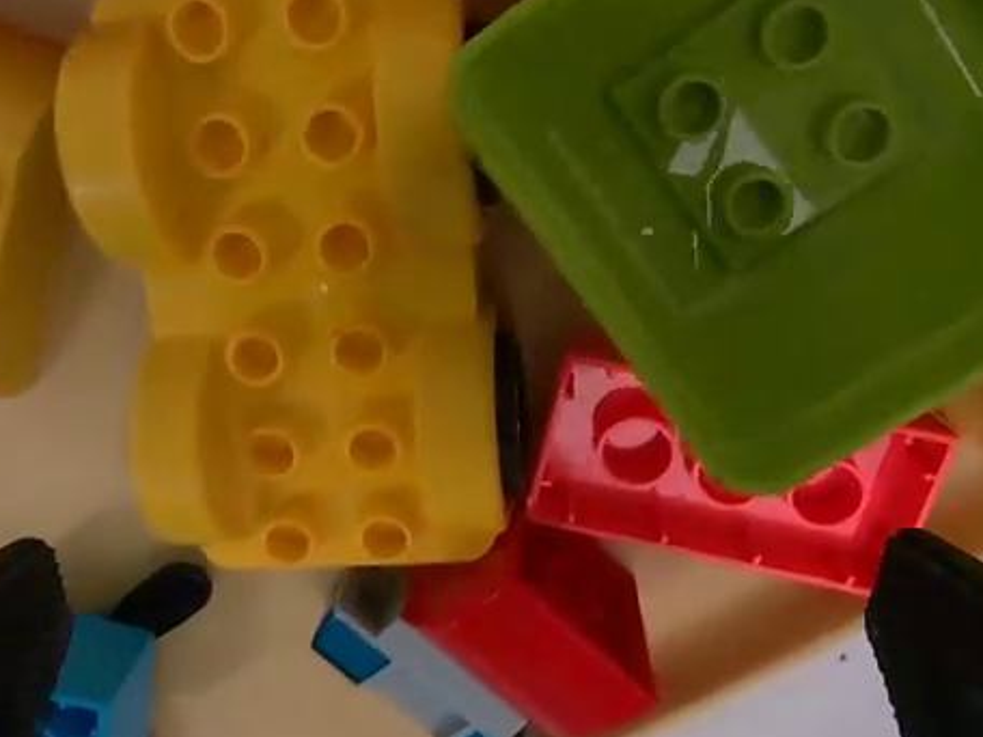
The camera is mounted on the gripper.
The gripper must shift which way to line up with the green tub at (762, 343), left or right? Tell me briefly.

Right, I think.

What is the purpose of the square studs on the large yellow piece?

The studs are round, not square.

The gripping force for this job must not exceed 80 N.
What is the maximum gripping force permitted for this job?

80 N

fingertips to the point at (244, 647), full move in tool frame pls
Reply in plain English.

4.7 centimetres left, 7.4 centimetres down and 5.3 centimetres forward, relative to the hand.

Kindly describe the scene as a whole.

Several plastic building pieces in yellow, green, red, pinkish red and blue lie close together on a pale surface. A large yellow studded piece is on the left, and a green piece with rounded corners partly covers a pinkish-red brick on the right. Dark gripper fingers are visible at the lower left and lower right.

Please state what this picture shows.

The picture shows a close view of colourful plastic toy building pieces lying on a pale surface, with black gripper fingers at the lower corners.

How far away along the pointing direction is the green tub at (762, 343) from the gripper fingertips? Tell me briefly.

Something like 2.7 centimetres.

